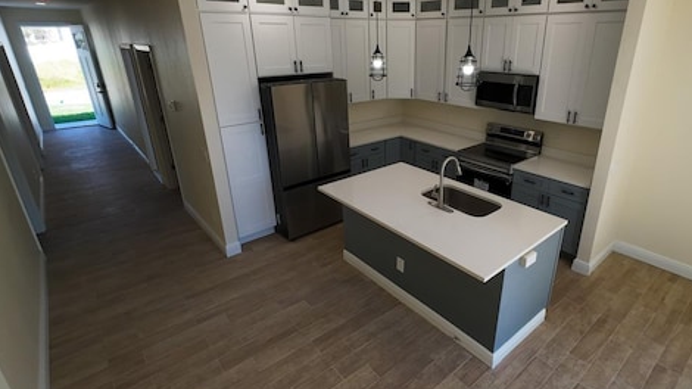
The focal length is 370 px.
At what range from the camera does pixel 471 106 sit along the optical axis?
438 cm

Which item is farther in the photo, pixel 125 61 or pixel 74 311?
pixel 125 61

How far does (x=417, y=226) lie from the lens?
8.33ft

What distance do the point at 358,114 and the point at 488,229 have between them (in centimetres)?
335

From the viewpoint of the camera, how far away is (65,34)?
9630mm

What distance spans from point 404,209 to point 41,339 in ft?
9.09

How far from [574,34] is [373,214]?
2.52 meters

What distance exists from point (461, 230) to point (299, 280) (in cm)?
177

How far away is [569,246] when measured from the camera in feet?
11.4

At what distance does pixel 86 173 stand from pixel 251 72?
4.52 metres

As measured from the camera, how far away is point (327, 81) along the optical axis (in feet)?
13.0

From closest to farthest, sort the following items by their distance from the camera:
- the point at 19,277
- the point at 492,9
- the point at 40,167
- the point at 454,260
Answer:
the point at 454,260
the point at 19,277
the point at 492,9
the point at 40,167

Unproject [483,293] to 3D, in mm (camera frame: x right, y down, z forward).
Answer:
(953, 677, 2459)

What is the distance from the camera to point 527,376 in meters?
2.43

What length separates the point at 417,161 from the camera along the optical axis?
497 centimetres

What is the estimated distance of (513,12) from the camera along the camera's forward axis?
3.53 meters

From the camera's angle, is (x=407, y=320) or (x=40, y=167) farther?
(x=40, y=167)

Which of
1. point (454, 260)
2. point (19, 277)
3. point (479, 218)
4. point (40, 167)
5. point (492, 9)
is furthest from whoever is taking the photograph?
point (40, 167)

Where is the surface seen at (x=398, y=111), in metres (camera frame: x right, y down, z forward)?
(0.86, -1.32, 5.76)

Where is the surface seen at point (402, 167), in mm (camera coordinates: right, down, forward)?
(593, -277, 3667)

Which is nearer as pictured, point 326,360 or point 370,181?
point 326,360

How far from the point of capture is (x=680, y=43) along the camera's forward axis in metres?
2.70

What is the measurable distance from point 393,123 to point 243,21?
2.84 metres
